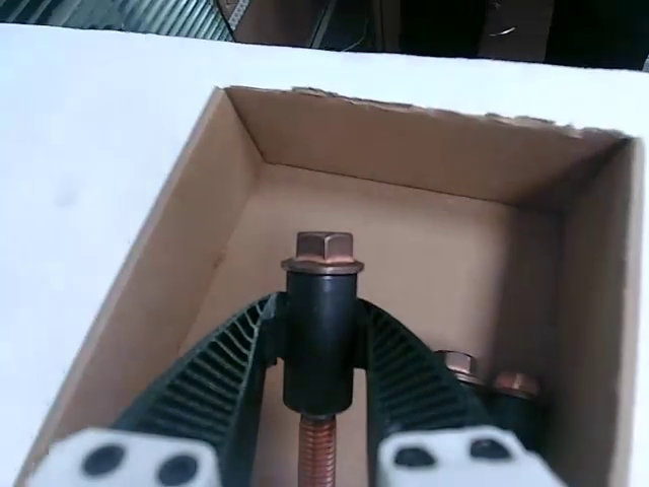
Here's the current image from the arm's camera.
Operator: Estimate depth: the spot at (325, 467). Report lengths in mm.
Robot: Maybe 126 mm.
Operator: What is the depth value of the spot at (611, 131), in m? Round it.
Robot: 0.15 m from the camera.
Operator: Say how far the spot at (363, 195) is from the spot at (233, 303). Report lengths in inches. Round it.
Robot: Estimated: 3 in.
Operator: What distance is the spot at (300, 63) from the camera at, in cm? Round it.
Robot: The depth is 26 cm.
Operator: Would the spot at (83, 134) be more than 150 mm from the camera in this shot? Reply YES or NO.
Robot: YES
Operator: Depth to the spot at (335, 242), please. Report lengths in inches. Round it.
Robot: It's 5 in away.
